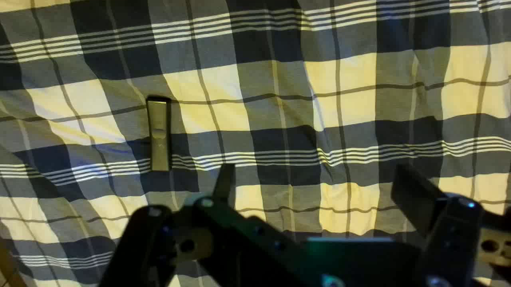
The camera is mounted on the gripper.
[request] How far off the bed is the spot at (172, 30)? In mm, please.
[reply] 0 mm
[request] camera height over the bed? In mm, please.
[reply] 609 mm
